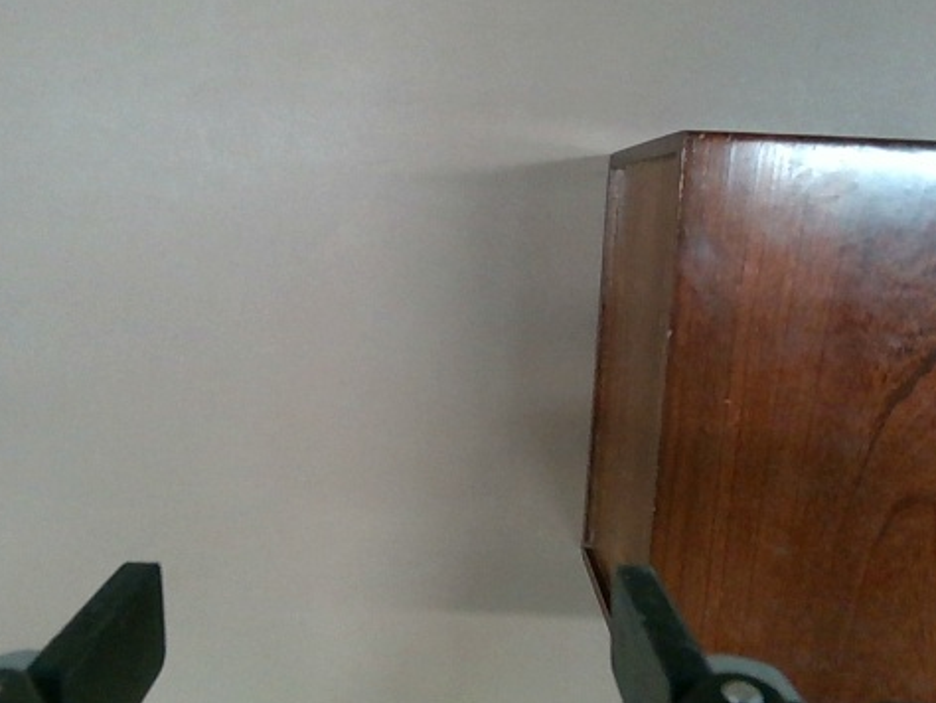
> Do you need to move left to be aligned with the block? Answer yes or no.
no
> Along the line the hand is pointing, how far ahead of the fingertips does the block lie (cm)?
27.3 centimetres
